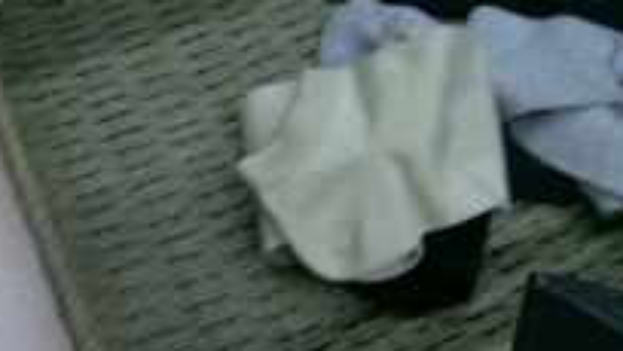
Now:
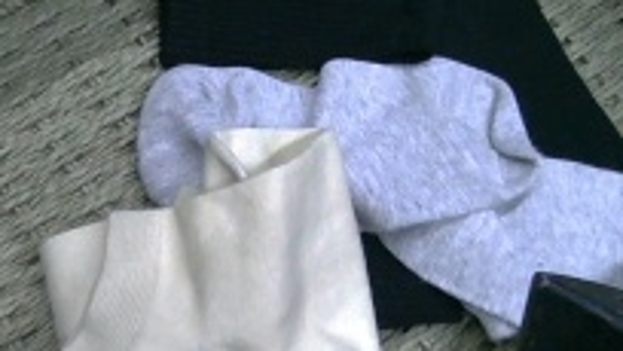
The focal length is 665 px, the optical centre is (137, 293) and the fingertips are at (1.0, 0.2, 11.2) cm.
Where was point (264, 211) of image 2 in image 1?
[429, 58]
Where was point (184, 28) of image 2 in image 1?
out of view
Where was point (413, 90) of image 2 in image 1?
[546, 31]
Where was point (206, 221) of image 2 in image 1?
[381, 67]
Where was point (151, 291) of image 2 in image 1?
[334, 111]
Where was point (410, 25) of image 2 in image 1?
out of view
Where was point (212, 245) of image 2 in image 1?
[385, 82]
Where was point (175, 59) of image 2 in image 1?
out of view
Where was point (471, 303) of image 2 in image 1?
[586, 181]
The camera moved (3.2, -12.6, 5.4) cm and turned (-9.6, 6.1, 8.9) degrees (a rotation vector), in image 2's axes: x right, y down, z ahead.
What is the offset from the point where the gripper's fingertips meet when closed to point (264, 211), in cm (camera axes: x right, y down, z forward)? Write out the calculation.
In image 1: (429, 58)
Lens distortion: small
With the camera's turn undone = (429, 58) rotated by (9.6, -6.1, -8.9) degrees = (319, -104)
Parallax in y = -104 − 211 = -315 px
Pixels from centre = -104 − 293 = -397 px
Depth = (focal length × move down − pixels from centre × move ahead) ÷ parallax = (665 × (-12.6) − (-397) × 5.4) ÷ (-315) = (-8379 − (-2143.8)) ÷ (-315) = -6235.2 ÷ (-315) = 19.8 cm
Right of the camera = (x − centre x) × depth ÷ focal length = (264 − 137) × 19.8 ÷ 665 = 3.8 cm
Down from the camera = (y − centre y) × depth ÷ focal length = (211 − 293) × 19.8 ÷ 665 = -2.4 cm
Offset = (right, down, depth) − fingertips = (3.8, -2.4, 19.8) − (1.0, 0.2, 11.2) = (2.8, -2.6, 8.6) cm
Between the fingers? no
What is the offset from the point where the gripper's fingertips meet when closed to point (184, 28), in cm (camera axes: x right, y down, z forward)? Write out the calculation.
In image 1: out of view, so can't triangulate
Depth by eye ≈ 25.7 cm
Right of the camera = (x − centre x) × depth ÷ focal length = (184 − 137) × 25.7 ÷ 665 = 1.8 cm
Down from the camera = (y − centre y) × depth ÷ focal length = (28 − 293) × 25.7 ÷ 665 = -10.2 cm
Offset = (right, down, depth) − fingertips = (1.8, -10.2, 25.7) − (1.0, 0.2, 11.2) = (0.8, -10.4, 14.5) cm
Between the fingers? no
